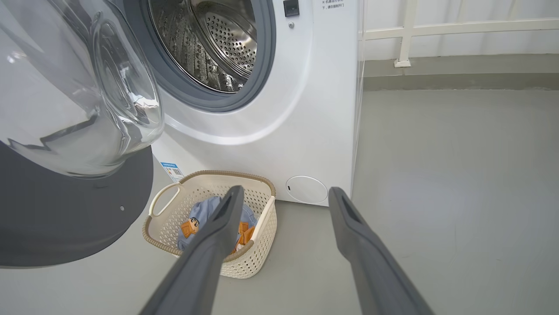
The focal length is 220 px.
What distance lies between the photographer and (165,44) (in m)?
0.482

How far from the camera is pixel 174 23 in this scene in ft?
1.740

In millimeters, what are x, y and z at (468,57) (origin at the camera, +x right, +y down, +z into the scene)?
(862, -442, 947)

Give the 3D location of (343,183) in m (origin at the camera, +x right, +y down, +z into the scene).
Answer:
(0.143, 0.059, 0.471)

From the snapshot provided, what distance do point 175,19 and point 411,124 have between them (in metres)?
0.814

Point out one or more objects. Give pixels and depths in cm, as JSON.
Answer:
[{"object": "basket", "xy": [209, 174], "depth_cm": 58.9}]

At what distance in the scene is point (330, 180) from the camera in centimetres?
48.3

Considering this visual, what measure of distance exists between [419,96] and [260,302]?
973mm

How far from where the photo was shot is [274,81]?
39.0cm

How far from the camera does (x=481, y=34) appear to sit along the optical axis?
0.886 m

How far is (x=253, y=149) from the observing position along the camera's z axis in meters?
0.501

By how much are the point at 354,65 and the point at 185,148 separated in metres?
0.466

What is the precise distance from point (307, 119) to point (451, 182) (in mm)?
456

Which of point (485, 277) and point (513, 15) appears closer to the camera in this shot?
point (485, 277)

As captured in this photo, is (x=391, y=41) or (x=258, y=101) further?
(x=391, y=41)

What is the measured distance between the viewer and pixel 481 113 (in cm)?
75.6

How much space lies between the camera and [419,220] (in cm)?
49.7

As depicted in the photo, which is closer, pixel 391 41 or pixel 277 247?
pixel 277 247
